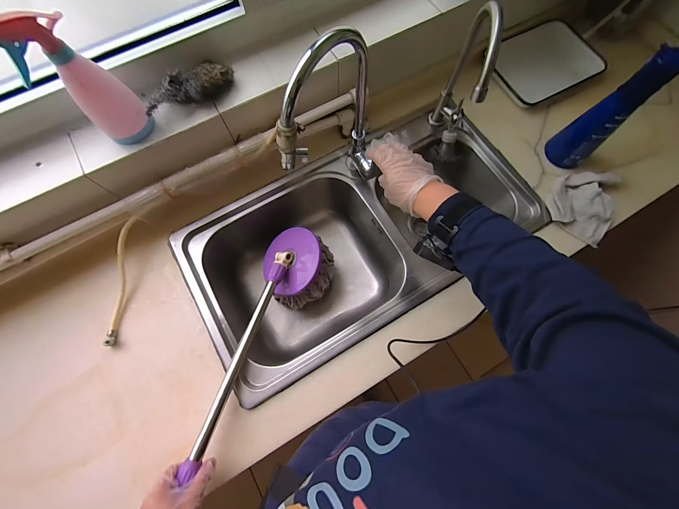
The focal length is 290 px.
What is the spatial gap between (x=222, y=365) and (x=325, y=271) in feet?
0.943

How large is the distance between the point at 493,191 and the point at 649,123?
0.446 metres

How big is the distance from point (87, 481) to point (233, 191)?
60.5 centimetres

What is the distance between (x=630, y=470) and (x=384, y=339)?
406mm

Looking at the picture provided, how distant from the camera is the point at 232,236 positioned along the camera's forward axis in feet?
2.434

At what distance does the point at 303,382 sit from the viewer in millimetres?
550

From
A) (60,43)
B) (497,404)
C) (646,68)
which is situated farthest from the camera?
(646,68)

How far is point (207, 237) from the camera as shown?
64.2cm

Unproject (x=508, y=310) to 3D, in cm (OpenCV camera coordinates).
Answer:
(20.1, 6.6, 34.1)

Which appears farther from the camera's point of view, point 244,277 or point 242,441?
point 244,277

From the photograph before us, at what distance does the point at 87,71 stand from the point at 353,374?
0.633m

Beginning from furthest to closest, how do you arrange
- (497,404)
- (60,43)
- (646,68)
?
1. (646,68)
2. (60,43)
3. (497,404)

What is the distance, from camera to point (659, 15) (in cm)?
73.4

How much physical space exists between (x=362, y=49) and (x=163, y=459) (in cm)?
75.6

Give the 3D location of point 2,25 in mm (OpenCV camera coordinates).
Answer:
(-380, -258, 324)

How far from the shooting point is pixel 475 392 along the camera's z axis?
27.7 cm

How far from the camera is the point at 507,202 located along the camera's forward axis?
68.5 centimetres

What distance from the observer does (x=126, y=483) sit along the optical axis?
1.666 feet

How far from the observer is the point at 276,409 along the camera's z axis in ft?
1.753

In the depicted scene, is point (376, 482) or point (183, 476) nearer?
point (376, 482)

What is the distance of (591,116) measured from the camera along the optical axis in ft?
1.934

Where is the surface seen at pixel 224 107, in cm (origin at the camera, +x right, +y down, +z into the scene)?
(-21.3, -27.2, 53.2)

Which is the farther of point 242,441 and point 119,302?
point 119,302
